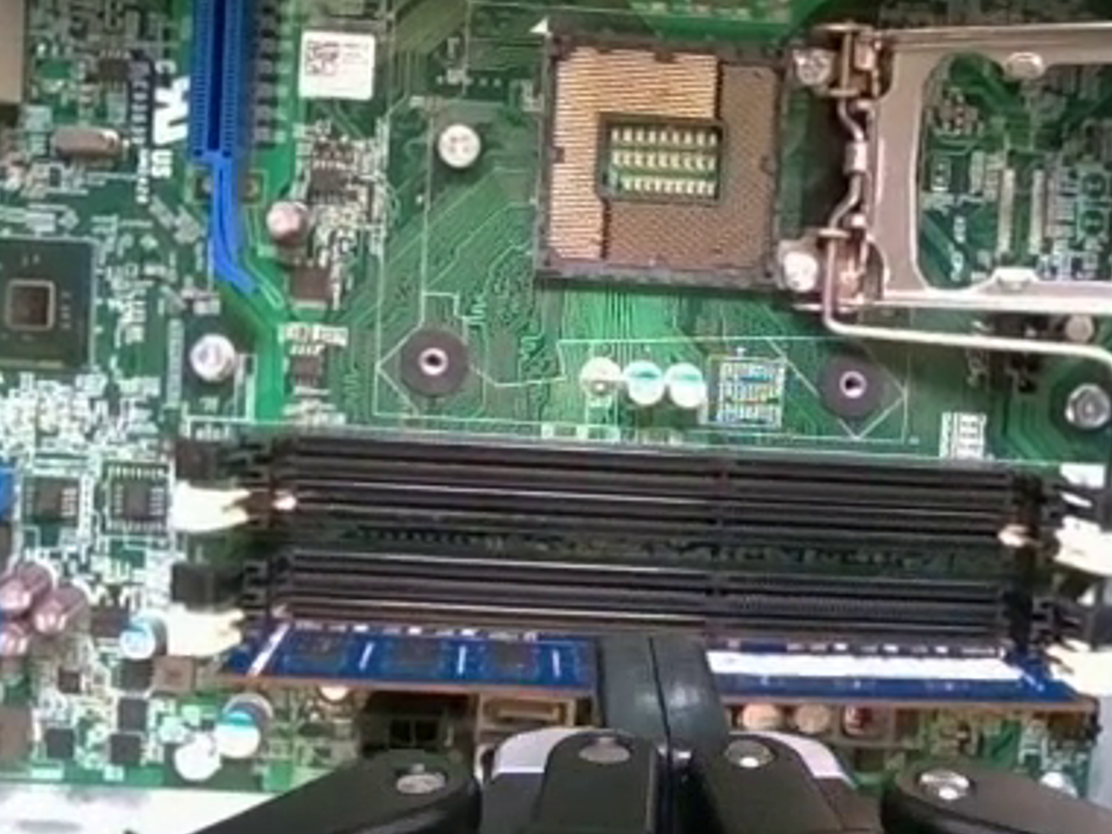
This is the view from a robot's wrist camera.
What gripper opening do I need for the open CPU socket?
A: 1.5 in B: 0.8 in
A
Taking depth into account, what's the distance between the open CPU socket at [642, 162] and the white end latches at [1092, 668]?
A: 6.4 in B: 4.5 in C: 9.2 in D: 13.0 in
B
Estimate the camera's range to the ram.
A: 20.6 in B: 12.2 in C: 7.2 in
C
